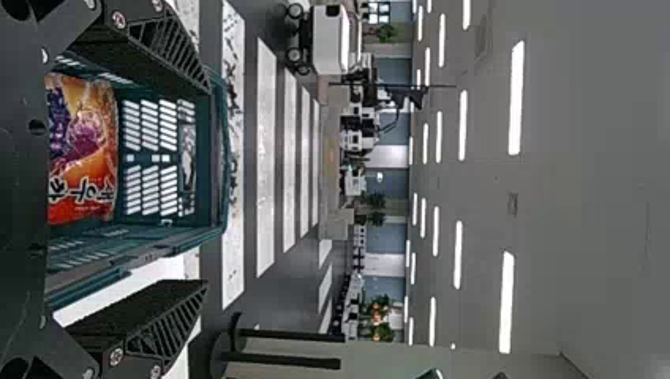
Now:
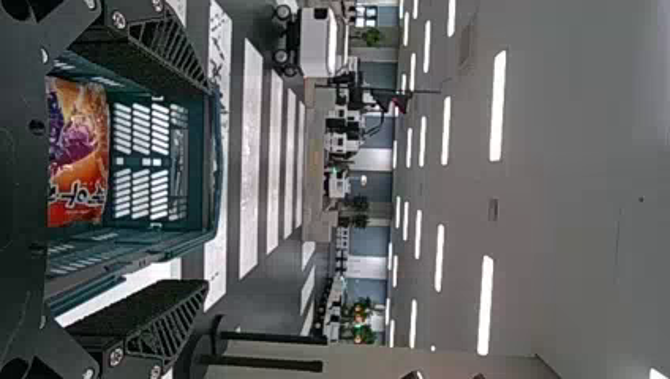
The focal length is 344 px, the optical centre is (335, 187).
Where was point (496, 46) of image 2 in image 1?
[514, 37]
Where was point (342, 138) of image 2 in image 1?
[357, 135]
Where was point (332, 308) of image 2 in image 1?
[350, 306]
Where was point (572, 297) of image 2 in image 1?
[598, 294]
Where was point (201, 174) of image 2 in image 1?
[209, 169]
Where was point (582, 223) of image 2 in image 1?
[607, 217]
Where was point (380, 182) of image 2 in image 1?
[396, 179]
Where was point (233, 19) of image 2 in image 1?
[245, 19]
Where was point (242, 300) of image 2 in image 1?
[260, 298]
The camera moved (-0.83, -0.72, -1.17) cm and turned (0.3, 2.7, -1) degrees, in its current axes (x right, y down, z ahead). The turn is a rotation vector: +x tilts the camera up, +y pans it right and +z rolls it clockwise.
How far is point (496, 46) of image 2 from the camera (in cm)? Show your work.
Same point in image 1: (514, 37)
Lens distortion: small
With the camera's turn undone = (514, 37) rotated by (-0.3, -2.7, 1) degrees = (496, 45)
Parallax in y = 45 - 46 = -1 px, too small to triangulate
Depth: about 417.9 cm
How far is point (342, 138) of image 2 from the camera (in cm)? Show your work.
Same point in image 1: (357, 135)
Lens distortion: small
With the camera's turn undone = (357, 135) rotated by (-0.3, -2.7, 1) degrees = (342, 137)
Parallax in y = 137 - 138 = -1 px, too small to triangulate
Depth: about 928.2 cm
